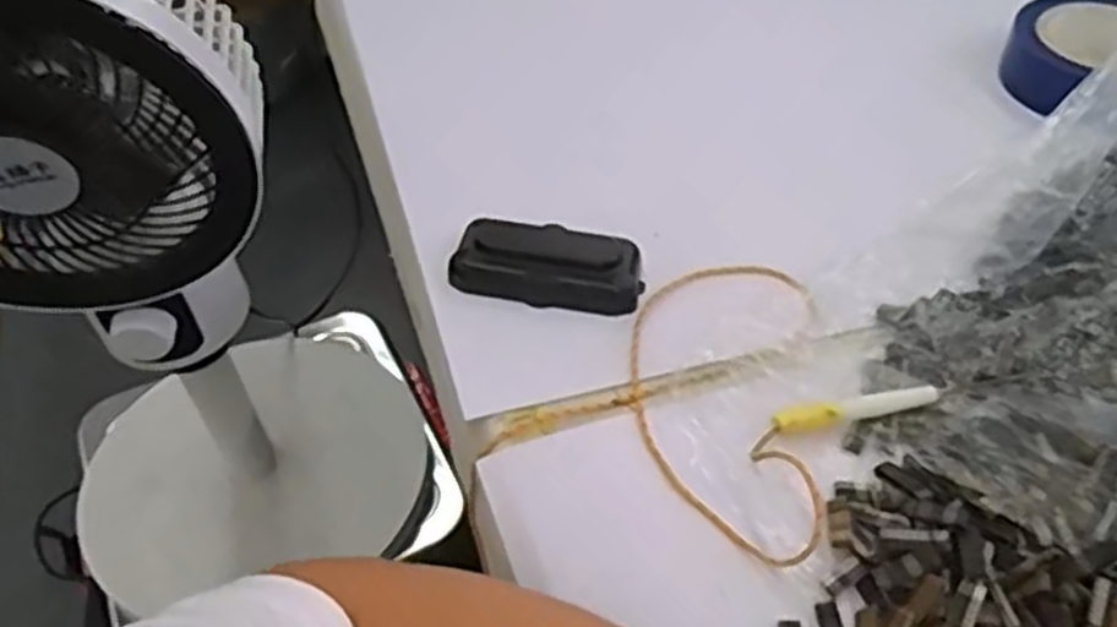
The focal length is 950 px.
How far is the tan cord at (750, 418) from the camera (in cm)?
48.5
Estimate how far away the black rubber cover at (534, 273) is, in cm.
55.1
